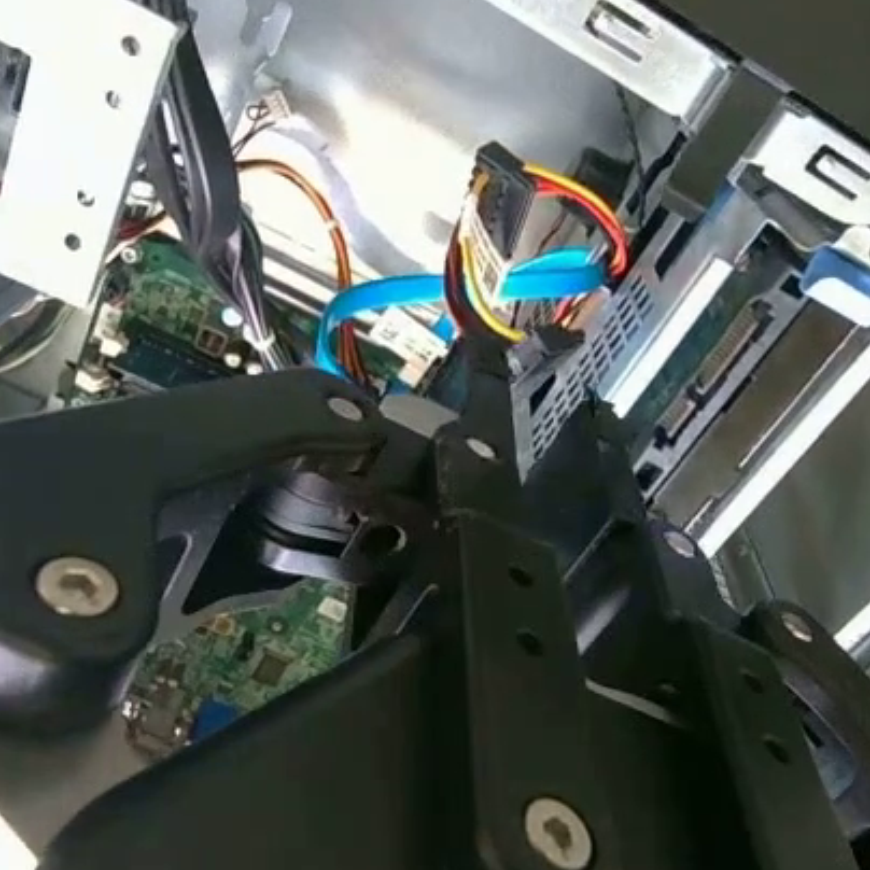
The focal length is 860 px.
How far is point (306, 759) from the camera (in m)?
0.07
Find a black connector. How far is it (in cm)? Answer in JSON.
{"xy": [509, 190], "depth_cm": 19.1}
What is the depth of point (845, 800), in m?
0.10
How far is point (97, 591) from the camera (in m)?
0.07
